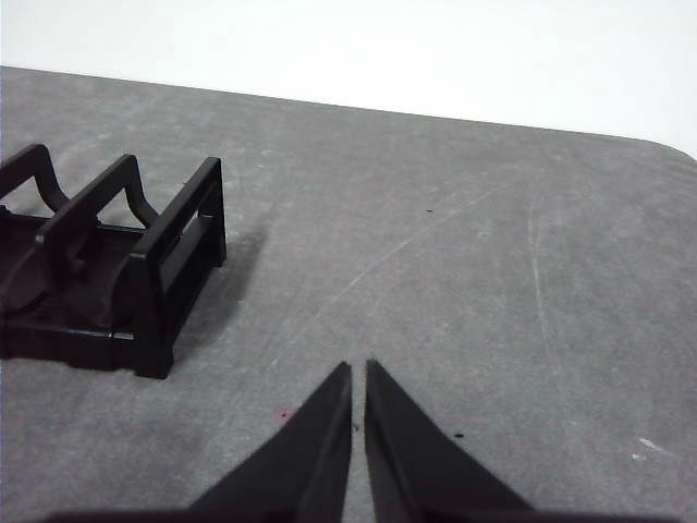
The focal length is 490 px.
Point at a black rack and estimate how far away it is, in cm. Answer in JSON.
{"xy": [78, 288], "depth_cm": 25.1}
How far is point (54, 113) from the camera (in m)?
0.56
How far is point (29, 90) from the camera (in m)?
0.61
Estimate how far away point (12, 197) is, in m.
0.40
